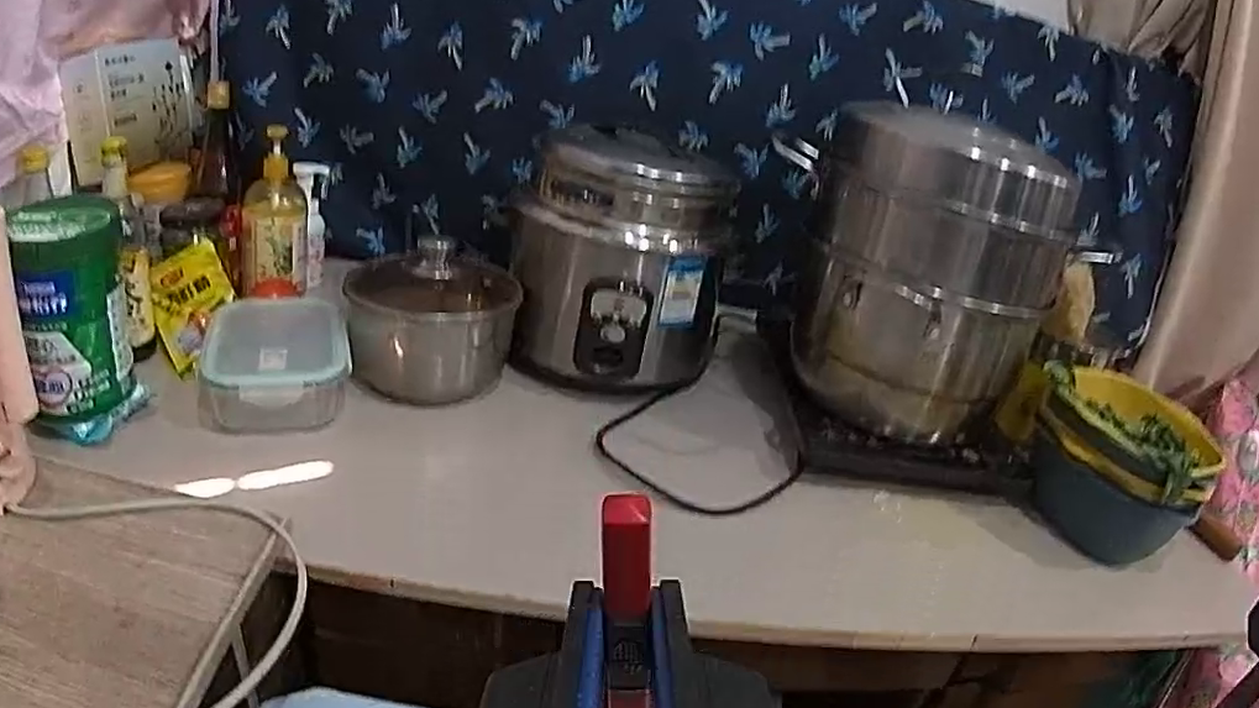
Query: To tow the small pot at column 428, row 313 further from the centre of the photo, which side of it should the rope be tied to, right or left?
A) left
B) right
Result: A) left
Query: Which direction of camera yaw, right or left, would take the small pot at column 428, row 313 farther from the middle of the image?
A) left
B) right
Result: B) right
